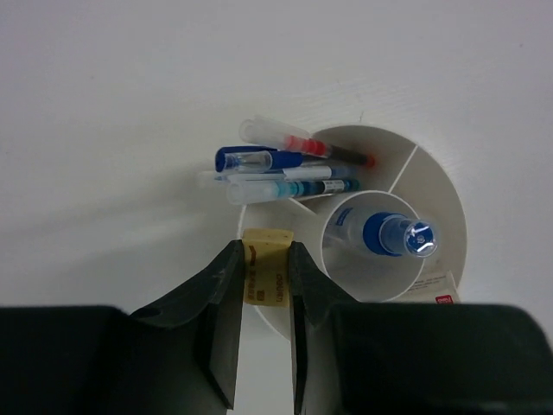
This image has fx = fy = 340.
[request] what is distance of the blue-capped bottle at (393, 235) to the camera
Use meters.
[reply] 0.158
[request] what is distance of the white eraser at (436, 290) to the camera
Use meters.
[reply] 0.203
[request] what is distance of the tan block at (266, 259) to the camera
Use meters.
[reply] 0.140
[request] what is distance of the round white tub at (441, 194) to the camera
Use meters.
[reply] 0.216
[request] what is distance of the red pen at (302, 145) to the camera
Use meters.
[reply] 0.189
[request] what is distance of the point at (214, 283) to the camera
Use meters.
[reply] 0.096
